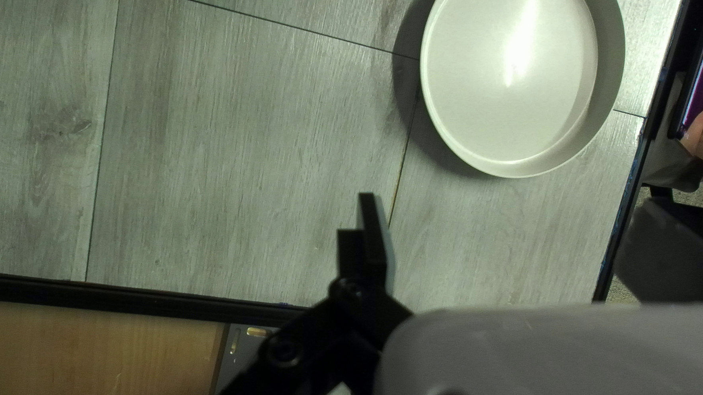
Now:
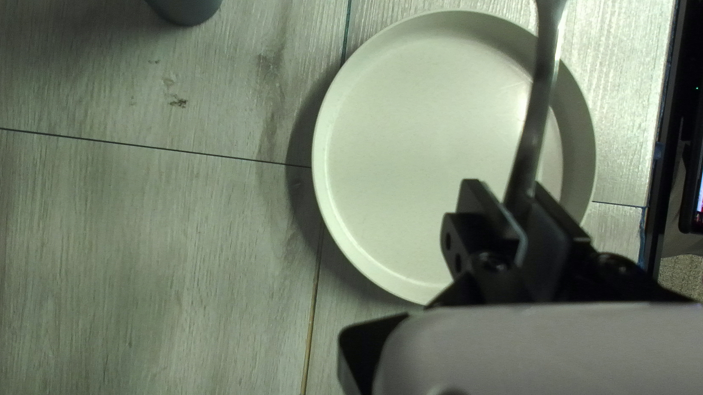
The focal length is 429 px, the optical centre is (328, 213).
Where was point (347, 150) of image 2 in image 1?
[441, 46]
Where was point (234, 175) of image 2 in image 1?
[353, 57]
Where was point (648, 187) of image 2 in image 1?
[650, 102]
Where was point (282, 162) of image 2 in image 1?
[390, 51]
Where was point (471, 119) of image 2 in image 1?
[535, 32]
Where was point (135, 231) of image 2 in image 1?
[271, 96]
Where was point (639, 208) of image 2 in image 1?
[642, 117]
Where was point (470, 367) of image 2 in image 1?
on the gripper
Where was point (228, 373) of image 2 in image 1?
[332, 217]
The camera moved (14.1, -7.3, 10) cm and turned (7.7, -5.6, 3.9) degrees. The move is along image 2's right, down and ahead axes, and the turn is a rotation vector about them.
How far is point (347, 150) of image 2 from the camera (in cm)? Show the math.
Same point in image 1: (441, 46)
Lens distortion: small
With the camera's turn undone = (441, 46) rotated by (-7.7, 5.6, -3.9) degrees = (471, 97)
Disparity in x = 471 − 347 = 124 px
Pixels from centre = 471 − 328 = 143 px
Depth = (focal length × move right − pixels from centre × move ahead) / disparity = (429 × 14.1 − 143 × 10) / 124 = (6048.9 − 1430) / 124 = 4618.9 / 124 = 37.2 cm
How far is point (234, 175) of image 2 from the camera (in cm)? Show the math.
Same point in image 1: (353, 57)
Lens distortion: small
With the camera's turn undone = (353, 57) rotated by (-7.7, 5.6, -3.9) degrees = (385, 116)
Disparity in x = 385 − 234 = 151 px
Pixels from centre = 385 − 328 = 57 px
Depth = (focal length × move right − pixels from centre × move ahead) / disparity = (429 × 14.1 − 57 × 10) / 151 = (6048.9 − 570) / 151 = 5478.9 / 151 = 36.3 cm
